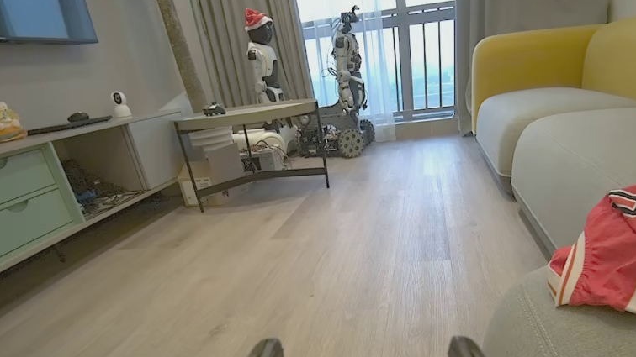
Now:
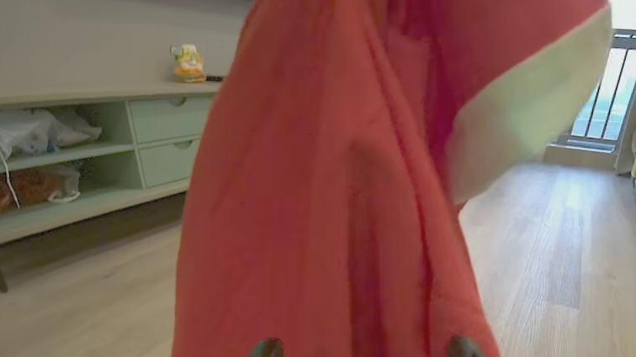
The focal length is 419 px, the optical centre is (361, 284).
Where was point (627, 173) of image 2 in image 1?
[469, 132]
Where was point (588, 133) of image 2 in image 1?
[428, 104]
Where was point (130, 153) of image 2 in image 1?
out of view
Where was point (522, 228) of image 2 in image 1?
[393, 202]
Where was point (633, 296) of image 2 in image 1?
[494, 234]
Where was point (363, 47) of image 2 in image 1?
moved
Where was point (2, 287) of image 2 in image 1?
out of view
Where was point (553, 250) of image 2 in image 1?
[422, 214]
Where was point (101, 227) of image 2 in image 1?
out of view
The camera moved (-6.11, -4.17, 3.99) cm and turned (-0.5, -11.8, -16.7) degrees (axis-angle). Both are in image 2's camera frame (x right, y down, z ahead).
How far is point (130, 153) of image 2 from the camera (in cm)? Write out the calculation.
In image 1: out of view, so can't triangulate
Estimated depth ≈ 146.2 cm
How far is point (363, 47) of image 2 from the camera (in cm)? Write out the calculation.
In image 1: it moved, so can't triangulate
Estimated depth ≈ 12.0 cm
